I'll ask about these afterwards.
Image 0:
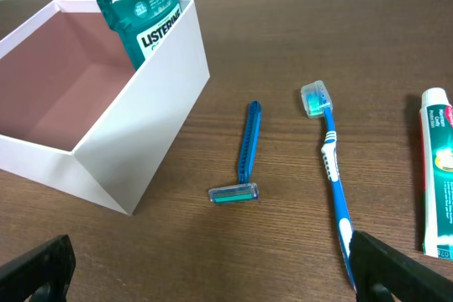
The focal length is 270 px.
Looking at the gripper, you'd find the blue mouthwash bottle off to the left in this shot.
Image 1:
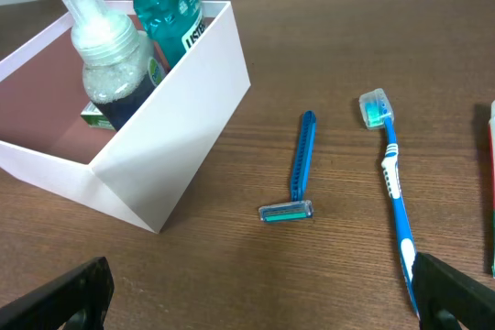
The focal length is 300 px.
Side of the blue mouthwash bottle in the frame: left.
